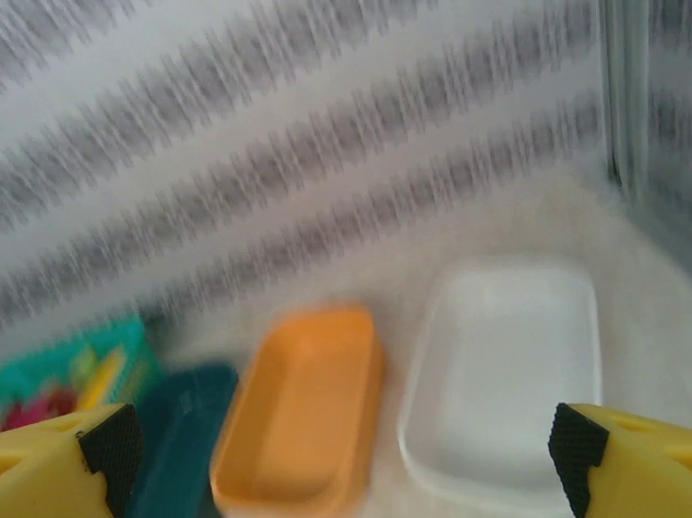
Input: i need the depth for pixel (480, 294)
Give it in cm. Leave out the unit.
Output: 50.5
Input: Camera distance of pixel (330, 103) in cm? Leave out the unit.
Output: 54.2
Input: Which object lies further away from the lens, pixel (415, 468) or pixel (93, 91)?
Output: pixel (93, 91)
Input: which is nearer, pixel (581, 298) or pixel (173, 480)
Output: pixel (581, 298)
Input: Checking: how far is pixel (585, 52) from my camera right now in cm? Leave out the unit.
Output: 53.9
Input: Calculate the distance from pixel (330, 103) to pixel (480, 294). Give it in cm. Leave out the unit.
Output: 30.1
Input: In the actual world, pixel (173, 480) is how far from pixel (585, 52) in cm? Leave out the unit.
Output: 74.8
